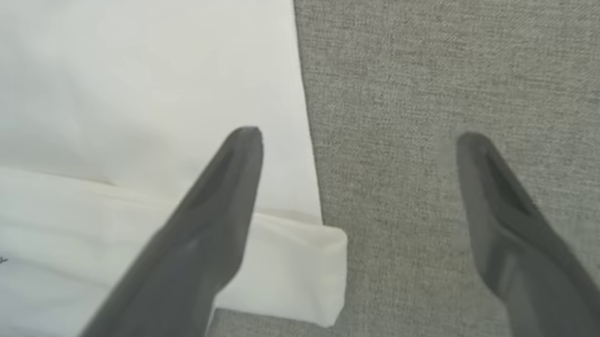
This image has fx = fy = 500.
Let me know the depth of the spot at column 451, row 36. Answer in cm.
roughly 14.3 centimeters

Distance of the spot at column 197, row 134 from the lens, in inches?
roughly 6.8 inches

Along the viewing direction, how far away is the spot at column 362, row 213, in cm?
roughly 16.0 centimeters

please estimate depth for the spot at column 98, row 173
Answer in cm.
roughly 18.2 centimeters

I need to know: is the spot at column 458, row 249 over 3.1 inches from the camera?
yep

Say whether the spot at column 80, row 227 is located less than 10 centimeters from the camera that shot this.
nope

